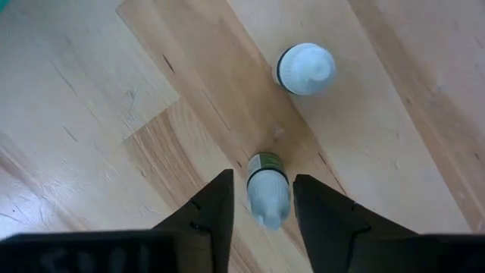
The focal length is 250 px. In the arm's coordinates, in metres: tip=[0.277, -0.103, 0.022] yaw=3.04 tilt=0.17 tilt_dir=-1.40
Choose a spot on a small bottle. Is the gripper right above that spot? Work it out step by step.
Small bottle: pixel (304, 71)
Where the gripper would land: (267, 181)
Error right in the image ≈ 0.010 m
Error up in the image ≈ 0.045 m
Image right, in the arm's axes = (cos(yaw), sin(yaw)) = (cos(3.04), sin(3.04)) = (-0.995, 0.101)
Image up, in the arm's axes = (-sin(yaw), cos(yaw)) = (-0.101, -0.995)
Move = error right × image right + error up × image up = 0.010 × (-0.995, 0.101) + 0.045 × (-0.101, -0.995) = (-0.014, -0.044) m
Target = tip + move = (0.277, -0.103) + (-0.014, -0.044) = (0.263, -0.147) m
Distance to move = √((-0.014)² + (-0.044)²) = 0.046 m
Lined up (within 0.02 m)? 0.046 ≥ 0.02, so no
